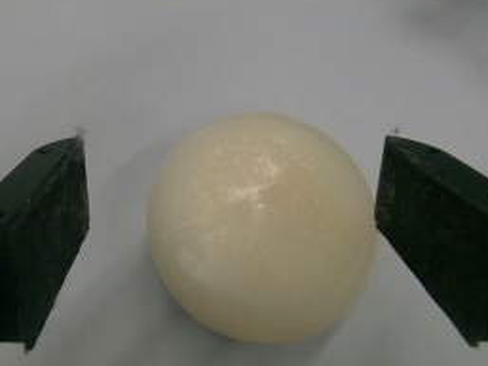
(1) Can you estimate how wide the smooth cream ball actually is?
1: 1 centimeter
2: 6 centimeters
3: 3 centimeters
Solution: 2
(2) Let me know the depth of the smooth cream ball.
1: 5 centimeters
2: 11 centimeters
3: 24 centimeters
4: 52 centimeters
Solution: 2
